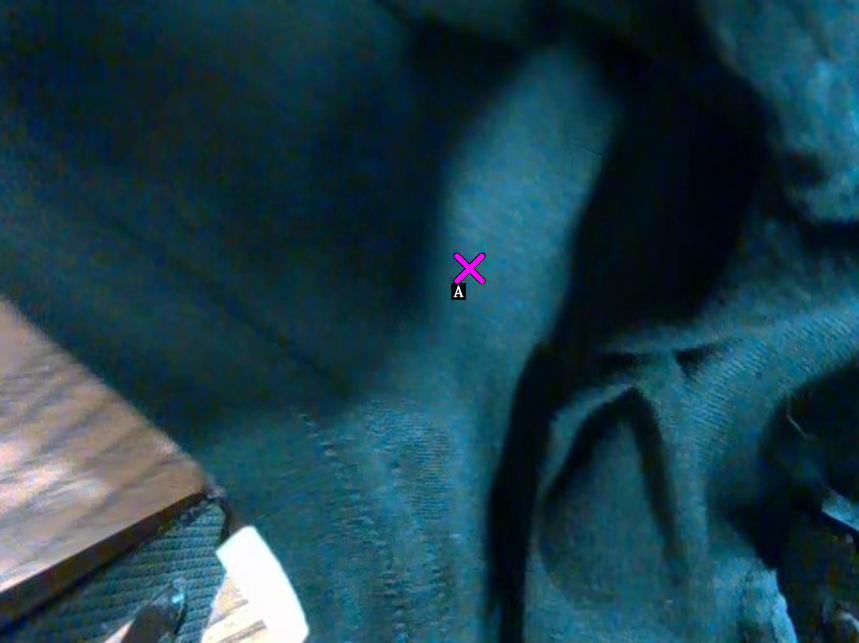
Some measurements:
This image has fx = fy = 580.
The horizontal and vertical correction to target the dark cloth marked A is zero centimetres left and four centimetres up.
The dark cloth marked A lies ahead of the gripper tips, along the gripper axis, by one centimetre.
